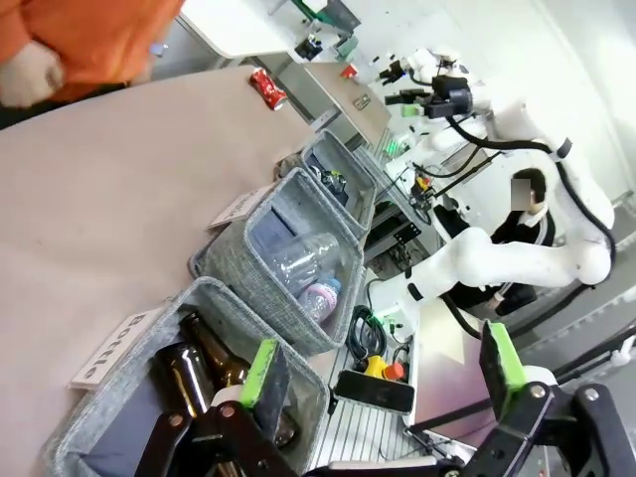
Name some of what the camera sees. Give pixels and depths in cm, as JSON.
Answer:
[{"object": "red can", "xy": [269, 89], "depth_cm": 91.9}]

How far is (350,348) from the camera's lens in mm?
876

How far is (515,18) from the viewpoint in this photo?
2.186m

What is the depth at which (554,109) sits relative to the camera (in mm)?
2443

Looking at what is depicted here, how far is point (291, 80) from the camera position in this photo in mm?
3153

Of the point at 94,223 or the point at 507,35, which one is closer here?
the point at 94,223

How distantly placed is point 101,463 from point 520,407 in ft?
1.163

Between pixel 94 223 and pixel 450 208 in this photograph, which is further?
pixel 450 208

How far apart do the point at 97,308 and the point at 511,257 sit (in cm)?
85.0

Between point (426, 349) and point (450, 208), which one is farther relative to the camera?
point (450, 208)

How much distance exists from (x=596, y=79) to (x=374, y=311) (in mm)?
2928

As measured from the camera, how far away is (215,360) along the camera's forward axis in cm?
40.4

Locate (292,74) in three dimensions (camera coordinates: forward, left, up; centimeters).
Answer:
(311.2, 23.6, 158.7)

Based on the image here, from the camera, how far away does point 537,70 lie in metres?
2.336

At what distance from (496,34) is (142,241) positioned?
3022mm

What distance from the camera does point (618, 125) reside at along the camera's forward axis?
225.2 centimetres

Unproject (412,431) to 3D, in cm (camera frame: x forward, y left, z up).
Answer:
(72.5, -21.6, -42.8)

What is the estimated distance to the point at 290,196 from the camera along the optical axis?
2.265 feet
